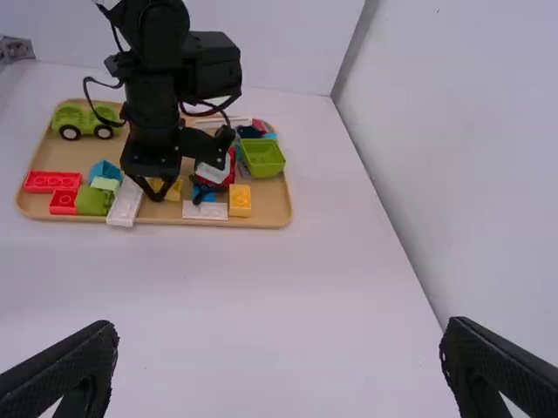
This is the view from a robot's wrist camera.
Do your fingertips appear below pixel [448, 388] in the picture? No.
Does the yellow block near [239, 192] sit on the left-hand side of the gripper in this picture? yes
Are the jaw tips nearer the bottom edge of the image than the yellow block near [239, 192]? Yes.
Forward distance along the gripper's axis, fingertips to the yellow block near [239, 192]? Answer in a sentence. The yellow block near [239, 192] lies ahead of the gripper tips, along the gripper axis, by 41.4 cm.
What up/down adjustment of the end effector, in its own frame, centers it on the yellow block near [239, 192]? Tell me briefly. Move 12.6 cm down.
